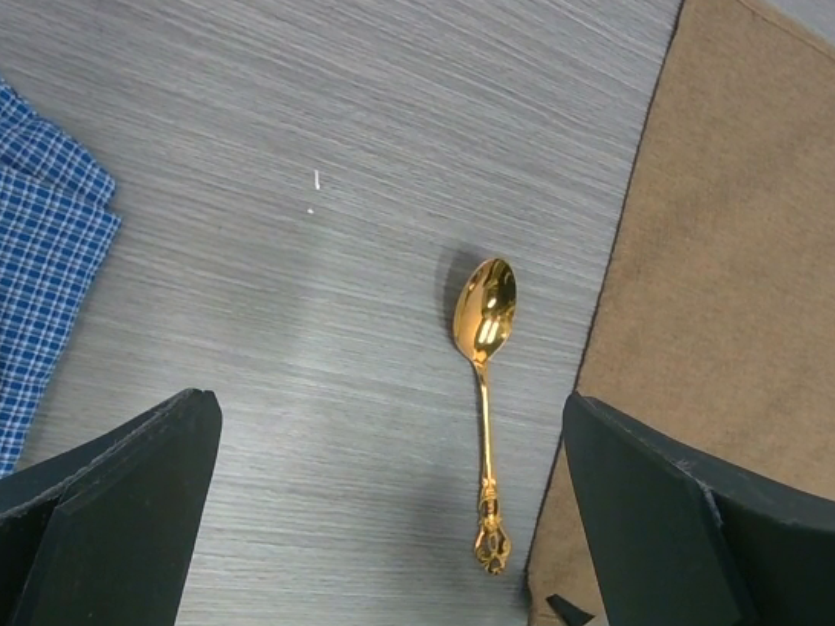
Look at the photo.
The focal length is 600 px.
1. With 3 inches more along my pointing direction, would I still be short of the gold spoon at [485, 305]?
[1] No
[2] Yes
2
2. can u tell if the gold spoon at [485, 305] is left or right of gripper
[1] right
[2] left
1
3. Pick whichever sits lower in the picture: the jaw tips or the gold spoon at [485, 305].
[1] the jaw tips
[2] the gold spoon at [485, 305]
1
